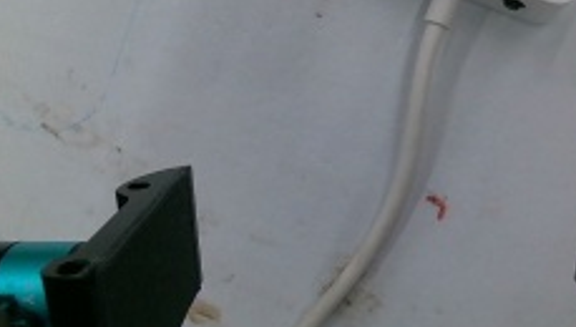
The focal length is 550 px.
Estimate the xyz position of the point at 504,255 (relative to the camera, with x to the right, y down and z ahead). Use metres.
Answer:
(0.089, 0.038, 0.217)

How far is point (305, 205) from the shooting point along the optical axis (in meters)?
0.23

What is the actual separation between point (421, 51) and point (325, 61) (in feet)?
0.13

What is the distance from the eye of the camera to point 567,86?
0.21 metres

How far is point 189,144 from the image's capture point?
0.24 meters

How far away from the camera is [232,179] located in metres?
0.24

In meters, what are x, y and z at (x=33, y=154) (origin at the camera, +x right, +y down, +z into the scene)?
(-0.112, -0.004, 0.256)

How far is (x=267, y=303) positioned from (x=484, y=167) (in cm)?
10.8

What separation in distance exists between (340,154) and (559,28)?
0.10 meters

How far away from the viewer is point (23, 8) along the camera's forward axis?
25.5 centimetres

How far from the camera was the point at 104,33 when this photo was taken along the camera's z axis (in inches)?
9.76

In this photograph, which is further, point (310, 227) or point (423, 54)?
point (310, 227)

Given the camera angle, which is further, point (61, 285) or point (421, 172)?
point (421, 172)

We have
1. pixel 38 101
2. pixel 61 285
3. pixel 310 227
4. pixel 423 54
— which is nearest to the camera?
pixel 61 285

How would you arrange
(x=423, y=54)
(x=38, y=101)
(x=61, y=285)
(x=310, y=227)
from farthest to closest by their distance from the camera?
1. (x=38, y=101)
2. (x=310, y=227)
3. (x=423, y=54)
4. (x=61, y=285)

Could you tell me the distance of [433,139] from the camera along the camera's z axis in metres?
0.22

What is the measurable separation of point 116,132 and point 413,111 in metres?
0.13

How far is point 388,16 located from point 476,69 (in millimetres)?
42

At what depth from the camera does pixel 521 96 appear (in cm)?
21.4

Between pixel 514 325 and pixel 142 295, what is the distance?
0.18 m

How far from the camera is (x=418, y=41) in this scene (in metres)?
0.22

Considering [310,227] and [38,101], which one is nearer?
[310,227]

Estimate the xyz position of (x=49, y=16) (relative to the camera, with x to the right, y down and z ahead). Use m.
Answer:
(-0.103, -0.064, 0.253)
